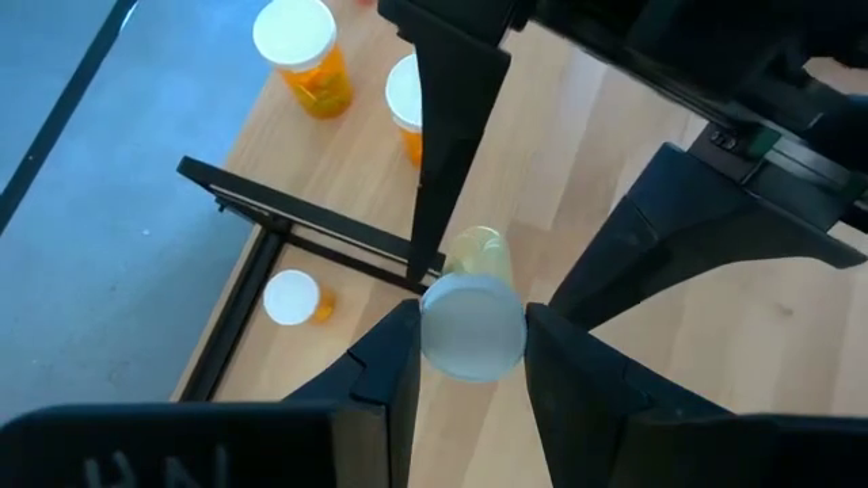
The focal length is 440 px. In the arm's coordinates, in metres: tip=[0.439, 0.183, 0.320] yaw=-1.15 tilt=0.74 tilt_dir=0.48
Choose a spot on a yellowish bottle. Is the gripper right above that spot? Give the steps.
Yellowish bottle: at (474, 315)
Where the gripper would land: (477, 325)
Error right in the image ≈ -0.001 m
Error up in the image ≈ -0.001 m
Image right, in the arm's axes = (cos(yaw), sin(yaw)) = (cos(-1.15), sin(-1.15)) = (0.408, -0.913)
Image up, in the arm's axes = (-sin(yaw), cos(yaw)) = (0.913, 0.408)
Move = error right × image right + error up × image up = -0.001 × (0.408, -0.913) + (-0.001) × (0.913, 0.408) = (-0.001, 0.001) m
Target = tip + move = (0.439, 0.183) + (-0.001, 0.001) = (0.438, 0.184) m
Length of the move = √((-0.001)² + 0.001²) = 0.001 m
Lined up (within 0.02 m)? 0.001 < 0.02, so yes
